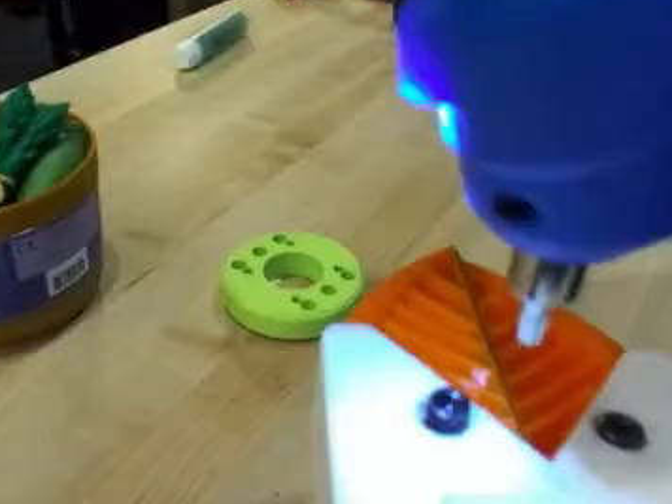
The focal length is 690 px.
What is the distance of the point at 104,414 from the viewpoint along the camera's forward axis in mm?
357

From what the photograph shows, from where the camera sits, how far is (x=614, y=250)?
0.119m

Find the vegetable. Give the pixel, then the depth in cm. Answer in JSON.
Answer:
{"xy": [14, 155], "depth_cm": 36.0}

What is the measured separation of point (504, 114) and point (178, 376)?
1.021 feet

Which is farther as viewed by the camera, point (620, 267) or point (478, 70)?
point (620, 267)

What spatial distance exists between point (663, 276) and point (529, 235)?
40.2cm

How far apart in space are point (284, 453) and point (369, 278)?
0.150 m

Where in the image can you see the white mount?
(503, 448)

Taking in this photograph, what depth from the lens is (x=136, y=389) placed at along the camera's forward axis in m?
0.371

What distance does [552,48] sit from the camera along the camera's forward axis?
0.095m

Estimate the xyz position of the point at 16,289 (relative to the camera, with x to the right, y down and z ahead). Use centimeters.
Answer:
(-17.2, 2.0, 35.9)

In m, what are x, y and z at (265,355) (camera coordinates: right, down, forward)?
(-0.041, 0.060, 0.397)

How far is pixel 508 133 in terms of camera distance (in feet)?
0.354

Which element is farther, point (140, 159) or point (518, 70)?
point (140, 159)

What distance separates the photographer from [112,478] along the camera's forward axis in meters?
0.326

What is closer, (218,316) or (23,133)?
(23,133)

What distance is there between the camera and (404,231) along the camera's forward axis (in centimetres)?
50.6

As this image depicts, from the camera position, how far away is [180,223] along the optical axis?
50.0 centimetres
